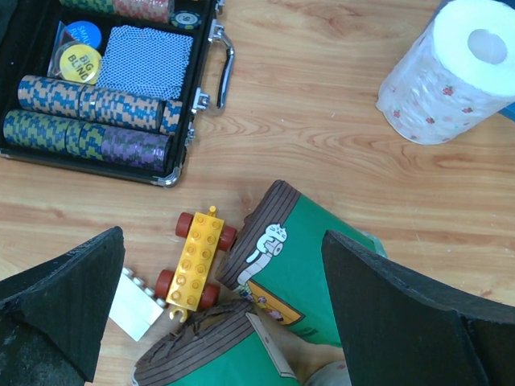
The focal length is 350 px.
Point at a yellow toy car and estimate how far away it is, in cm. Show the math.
Position in the image: (198, 257)
Opposite edges: (179, 313), (215, 208)
Span in pixels = √((215 − 179)² + (313 − 208)²) = 111 px
Actual span ≈ 11.3 cm
Distance from the camera = focal length × actual span ÷ span in pixels = 350 × 11.3 ÷ 111 = 35.6 cm
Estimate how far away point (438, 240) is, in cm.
39.7
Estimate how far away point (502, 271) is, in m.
0.390
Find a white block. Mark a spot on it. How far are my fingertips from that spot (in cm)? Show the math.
Where the fingertips would meet: pixel (222, 237), depth ≈ 14.9 cm
White block: pixel (136, 305), depth ≈ 33.7 cm
Forward = object depth − fingertip depth = 33.7 − 14.9 = 18.8 cm
Right of the fingertips ≈ -8.6 cm
Down from the fingertips ≈ 8.8 cm
Straight-line distance = √(forward² + right² + down²) = √(18.8² + (-8.6)² + 8.8²) = 22.5 cm
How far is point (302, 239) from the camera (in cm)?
29.2
